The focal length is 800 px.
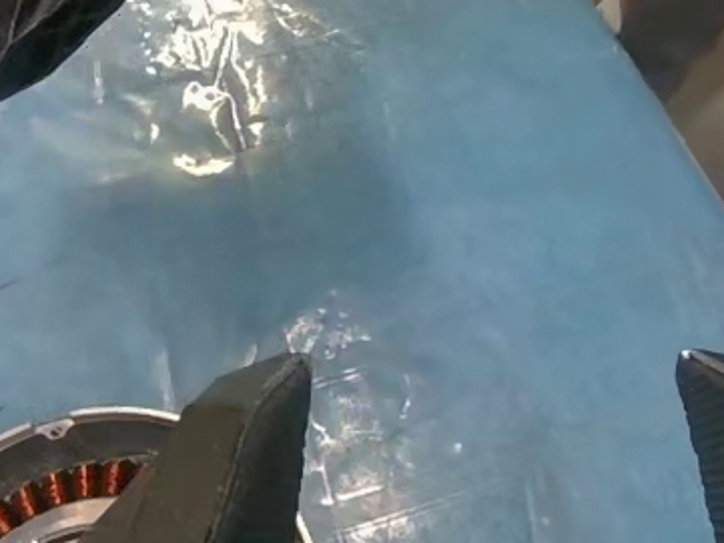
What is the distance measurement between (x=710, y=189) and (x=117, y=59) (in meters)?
0.193

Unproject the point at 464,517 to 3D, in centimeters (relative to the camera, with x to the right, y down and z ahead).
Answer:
(2.3, 5.6, 17.6)

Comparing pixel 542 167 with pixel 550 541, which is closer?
pixel 550 541

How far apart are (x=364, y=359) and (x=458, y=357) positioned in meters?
0.024

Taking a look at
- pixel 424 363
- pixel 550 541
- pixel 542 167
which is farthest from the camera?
pixel 542 167

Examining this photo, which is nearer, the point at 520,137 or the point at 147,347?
the point at 147,347

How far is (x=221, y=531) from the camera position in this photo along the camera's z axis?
0.067 m

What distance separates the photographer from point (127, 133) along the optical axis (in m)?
0.250

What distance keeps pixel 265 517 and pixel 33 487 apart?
97mm

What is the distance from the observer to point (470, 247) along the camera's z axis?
0.709ft

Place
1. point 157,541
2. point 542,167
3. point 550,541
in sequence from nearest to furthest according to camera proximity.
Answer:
1. point 157,541
2. point 550,541
3. point 542,167

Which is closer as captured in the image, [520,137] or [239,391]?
[239,391]

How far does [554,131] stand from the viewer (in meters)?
0.237

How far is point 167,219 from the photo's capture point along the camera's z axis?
22.9cm

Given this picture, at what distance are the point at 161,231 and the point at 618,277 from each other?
12.7cm

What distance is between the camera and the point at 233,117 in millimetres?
250

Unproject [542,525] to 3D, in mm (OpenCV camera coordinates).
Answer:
(41, 58, 173)

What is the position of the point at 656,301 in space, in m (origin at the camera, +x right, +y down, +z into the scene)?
(0.078, 0.008, 0.202)

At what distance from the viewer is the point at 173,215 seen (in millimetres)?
230

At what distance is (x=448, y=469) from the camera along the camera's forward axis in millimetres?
182

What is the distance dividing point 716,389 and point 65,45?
0.514 feet

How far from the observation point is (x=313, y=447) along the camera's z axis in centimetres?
18.8
